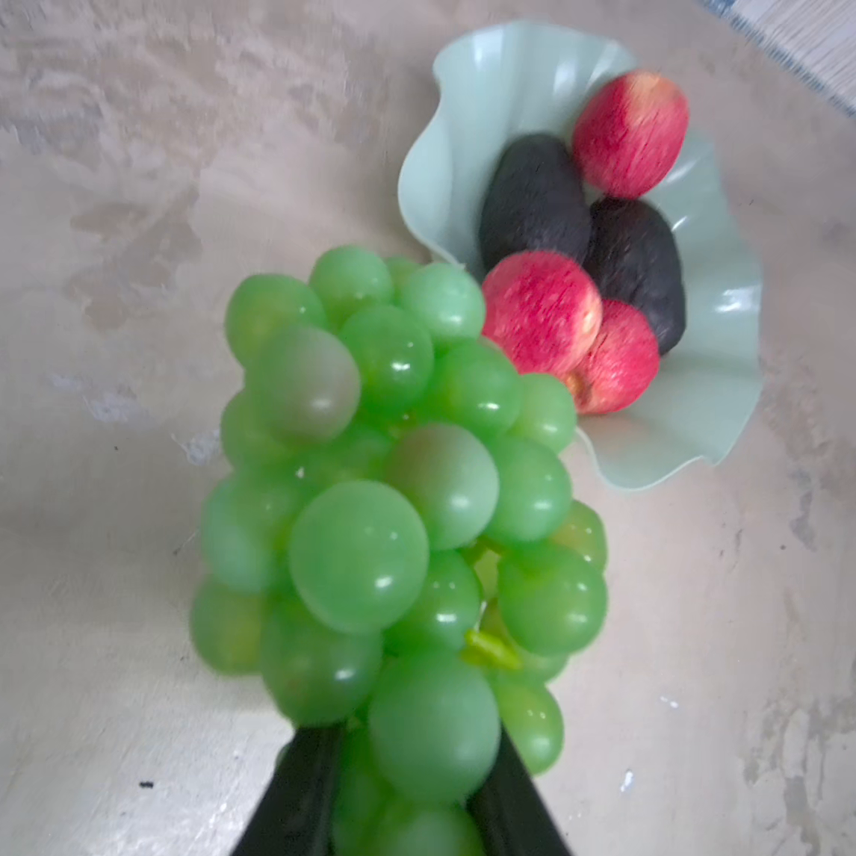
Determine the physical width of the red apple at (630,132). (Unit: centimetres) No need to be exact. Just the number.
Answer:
5
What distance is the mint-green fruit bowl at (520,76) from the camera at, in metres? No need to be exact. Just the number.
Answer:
0.26
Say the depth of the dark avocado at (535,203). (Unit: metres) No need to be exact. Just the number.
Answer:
0.25
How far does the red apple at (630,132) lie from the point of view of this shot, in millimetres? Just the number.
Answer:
251
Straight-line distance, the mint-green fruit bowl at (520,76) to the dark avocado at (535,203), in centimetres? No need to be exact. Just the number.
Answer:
7
